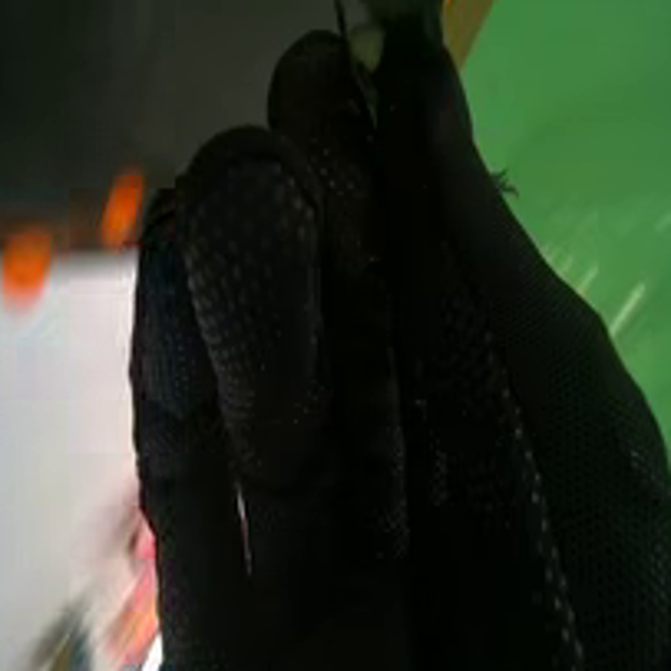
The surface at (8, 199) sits 0.11 m from the camera.
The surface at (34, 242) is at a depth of 0.12 m.
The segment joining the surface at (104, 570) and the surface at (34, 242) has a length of 0.18 m.
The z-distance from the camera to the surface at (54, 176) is 0.11 m.
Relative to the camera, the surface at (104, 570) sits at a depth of 0.25 m.
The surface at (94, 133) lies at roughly 0.12 m from the camera.
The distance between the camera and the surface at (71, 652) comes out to 0.26 m.
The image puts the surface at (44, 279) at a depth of 0.13 m.
